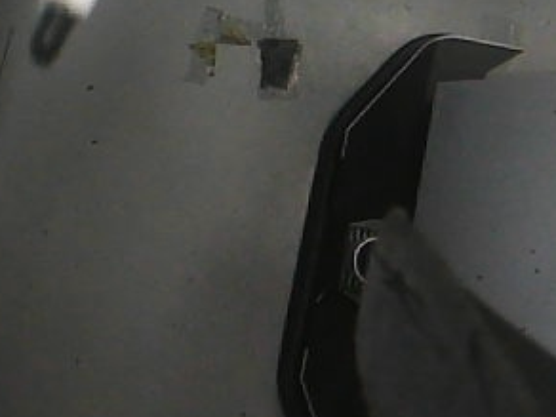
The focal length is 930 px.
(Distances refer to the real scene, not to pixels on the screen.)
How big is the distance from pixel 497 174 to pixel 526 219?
0.213 ft

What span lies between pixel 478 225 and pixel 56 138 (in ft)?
1.74

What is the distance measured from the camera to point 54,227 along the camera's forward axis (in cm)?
109.7

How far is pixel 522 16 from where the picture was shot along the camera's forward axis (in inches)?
44.85

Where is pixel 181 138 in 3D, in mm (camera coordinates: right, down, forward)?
(-114, -83, 1110)

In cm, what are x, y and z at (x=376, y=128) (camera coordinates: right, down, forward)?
(10.3, -8.5, 100.7)

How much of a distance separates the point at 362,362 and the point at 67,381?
3.363 feet

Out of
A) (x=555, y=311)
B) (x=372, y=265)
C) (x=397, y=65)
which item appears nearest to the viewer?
(x=372, y=265)

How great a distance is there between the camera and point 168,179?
1106 millimetres

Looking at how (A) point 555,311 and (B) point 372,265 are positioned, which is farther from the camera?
(A) point 555,311

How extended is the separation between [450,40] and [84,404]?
57.4 centimetres

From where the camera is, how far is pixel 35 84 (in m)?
1.10

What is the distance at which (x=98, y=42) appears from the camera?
1.11 metres

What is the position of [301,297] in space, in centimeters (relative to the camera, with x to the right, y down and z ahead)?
(2.5, 9.8, 106.6)

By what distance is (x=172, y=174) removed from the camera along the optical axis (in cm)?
110.6

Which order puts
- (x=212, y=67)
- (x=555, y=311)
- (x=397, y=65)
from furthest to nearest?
(x=212, y=67)
(x=397, y=65)
(x=555, y=311)

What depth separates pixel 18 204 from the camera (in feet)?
3.60

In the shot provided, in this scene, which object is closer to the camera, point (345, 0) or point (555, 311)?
point (555, 311)

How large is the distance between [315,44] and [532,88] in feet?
1.33

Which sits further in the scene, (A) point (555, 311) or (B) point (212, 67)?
(B) point (212, 67)

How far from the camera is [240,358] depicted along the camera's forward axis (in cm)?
109.7

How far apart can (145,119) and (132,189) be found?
3.39 inches

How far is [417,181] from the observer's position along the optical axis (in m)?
0.95
